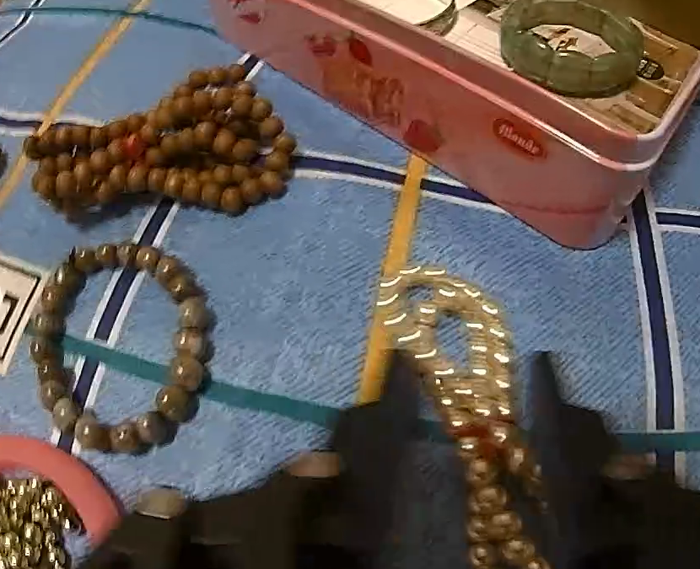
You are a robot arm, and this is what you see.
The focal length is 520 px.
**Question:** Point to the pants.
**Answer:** I can't find the pants in this picture.

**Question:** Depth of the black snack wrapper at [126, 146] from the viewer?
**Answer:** This image doesn't seem to have a black snack wrapper in it.

**Question:** Taking depth into account, what's the distance between the surface at [661, 361] and the surface at [637, 262]?
**Answer:** Looks like 3.4 centimetres.

